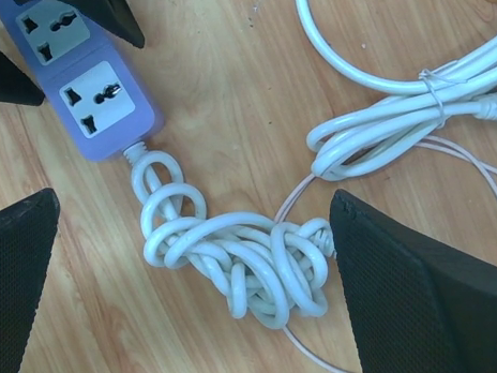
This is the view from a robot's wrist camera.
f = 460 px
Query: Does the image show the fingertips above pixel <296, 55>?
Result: No.
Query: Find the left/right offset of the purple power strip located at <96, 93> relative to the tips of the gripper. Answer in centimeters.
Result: Left 6.0 cm.
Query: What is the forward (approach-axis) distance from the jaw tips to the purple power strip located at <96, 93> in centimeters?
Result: 10.8 cm.
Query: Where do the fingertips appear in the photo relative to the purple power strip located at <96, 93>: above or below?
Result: Below.
